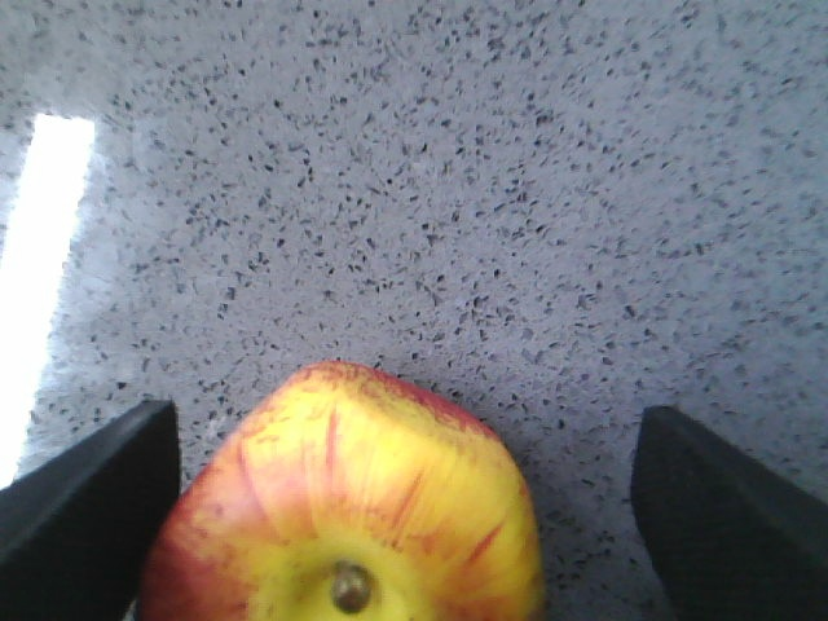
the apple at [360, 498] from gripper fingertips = 3 cm.
